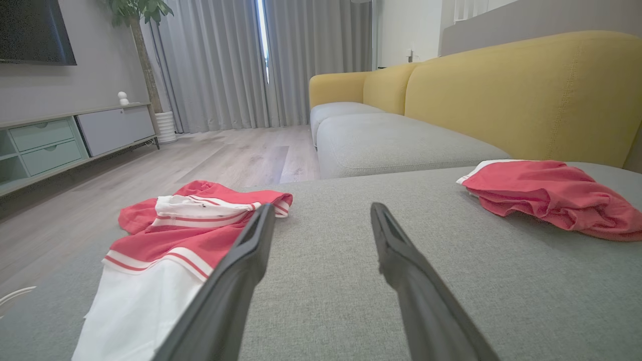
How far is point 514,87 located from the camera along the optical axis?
2.511ft

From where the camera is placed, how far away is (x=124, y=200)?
1438 mm

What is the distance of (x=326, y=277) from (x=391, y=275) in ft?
0.577

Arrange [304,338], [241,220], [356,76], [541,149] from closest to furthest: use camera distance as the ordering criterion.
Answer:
1. [304,338]
2. [241,220]
3. [541,149]
4. [356,76]

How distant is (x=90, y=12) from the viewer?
2.205 meters

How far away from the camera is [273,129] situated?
11.574 feet

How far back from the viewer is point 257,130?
11.527 ft

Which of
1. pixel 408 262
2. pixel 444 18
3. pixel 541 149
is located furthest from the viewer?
pixel 444 18

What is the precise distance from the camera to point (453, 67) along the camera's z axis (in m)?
1.117

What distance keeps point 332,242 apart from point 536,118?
30.97 inches

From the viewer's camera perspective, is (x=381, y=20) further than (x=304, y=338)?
Yes

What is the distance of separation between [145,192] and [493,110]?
189.6 centimetres

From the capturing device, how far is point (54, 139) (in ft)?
5.018

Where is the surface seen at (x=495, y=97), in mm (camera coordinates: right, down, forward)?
(615, -334, 847)

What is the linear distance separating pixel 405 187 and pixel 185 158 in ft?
7.688

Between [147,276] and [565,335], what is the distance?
0.354m

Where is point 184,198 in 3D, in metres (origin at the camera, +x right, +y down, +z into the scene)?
(-0.199, 0.010, 0.353)

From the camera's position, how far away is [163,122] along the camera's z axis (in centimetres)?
284.7

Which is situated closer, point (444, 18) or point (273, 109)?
point (444, 18)

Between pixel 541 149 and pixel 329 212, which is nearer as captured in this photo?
pixel 329 212

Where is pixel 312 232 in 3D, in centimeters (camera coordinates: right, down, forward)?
(-1.2, 5.2, 31.0)

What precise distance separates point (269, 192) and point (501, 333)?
11.69 inches

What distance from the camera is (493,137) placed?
86.3 cm
